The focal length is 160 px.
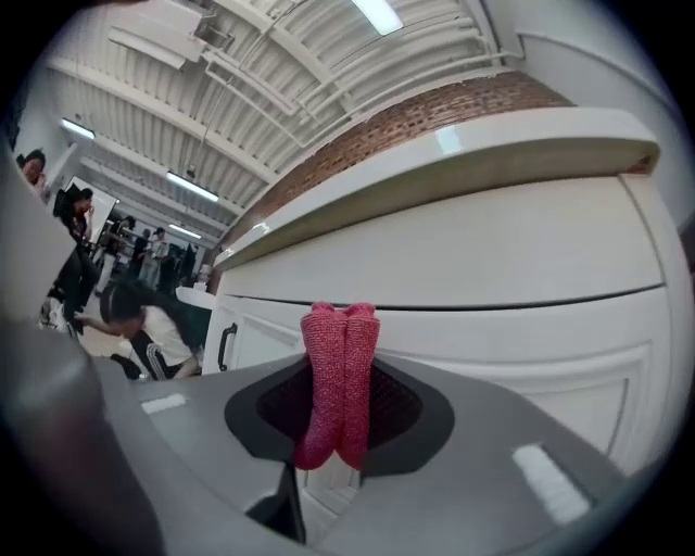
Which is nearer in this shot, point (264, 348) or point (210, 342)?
point (264, 348)

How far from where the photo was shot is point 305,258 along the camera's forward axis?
22.7 centimetres

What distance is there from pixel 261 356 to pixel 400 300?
238mm

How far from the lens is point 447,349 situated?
0.092 metres

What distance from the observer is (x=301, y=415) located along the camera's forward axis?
0.240 feet

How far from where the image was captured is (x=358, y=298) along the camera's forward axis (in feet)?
0.494

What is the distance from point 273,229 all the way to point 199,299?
263.5cm

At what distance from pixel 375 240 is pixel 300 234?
11.8cm

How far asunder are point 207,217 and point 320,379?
5151mm

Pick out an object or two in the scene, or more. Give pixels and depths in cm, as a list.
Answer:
- pink cloth (339, 326): 8.6 cm

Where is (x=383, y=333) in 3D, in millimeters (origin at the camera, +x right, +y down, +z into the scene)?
(29, 47, 124)

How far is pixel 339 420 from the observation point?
0.245ft

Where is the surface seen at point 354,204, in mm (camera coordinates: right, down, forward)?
(8, -70, 158)

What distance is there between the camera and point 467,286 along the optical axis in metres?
0.097

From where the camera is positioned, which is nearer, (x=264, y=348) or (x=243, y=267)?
(x=264, y=348)

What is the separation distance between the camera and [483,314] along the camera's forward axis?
0.277 feet

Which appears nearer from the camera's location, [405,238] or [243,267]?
[405,238]

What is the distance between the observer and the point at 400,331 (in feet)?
0.380
